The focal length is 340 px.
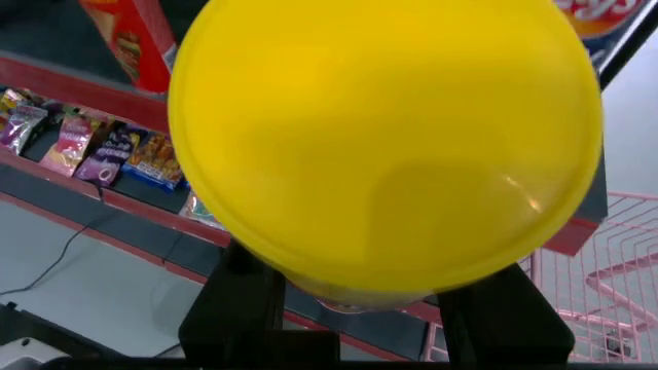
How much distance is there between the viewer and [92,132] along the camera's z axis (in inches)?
34.63

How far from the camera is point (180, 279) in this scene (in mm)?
1190

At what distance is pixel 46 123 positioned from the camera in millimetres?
938

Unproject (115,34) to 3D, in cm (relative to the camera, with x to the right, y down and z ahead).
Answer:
(-19.8, -14.5, 32.0)

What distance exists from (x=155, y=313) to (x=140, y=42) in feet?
3.51

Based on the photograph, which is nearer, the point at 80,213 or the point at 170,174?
the point at 170,174

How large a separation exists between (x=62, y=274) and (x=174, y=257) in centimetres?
45.5

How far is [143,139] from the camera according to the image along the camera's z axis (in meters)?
0.86

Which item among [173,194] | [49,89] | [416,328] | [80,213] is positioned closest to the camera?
[49,89]

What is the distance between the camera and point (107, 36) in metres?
0.32

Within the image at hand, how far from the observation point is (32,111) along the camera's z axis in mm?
938

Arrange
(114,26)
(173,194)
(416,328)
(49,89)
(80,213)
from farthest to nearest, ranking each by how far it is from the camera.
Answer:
(80,213) → (416,328) → (173,194) → (49,89) → (114,26)

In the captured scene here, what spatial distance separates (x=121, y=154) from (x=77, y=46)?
1.505 ft

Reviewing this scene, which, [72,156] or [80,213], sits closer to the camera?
[72,156]

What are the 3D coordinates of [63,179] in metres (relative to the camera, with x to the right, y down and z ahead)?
(-0.660, -0.022, 0.855)

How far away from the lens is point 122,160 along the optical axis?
2.782ft

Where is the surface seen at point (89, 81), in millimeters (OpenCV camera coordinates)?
(-287, -129, 413)

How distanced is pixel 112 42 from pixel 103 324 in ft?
3.78

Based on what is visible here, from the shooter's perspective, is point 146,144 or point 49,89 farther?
point 146,144

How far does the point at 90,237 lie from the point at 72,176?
0.56 m

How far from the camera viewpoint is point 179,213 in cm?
77.8

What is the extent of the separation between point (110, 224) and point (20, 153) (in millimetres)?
410

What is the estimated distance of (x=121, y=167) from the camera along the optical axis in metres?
0.84
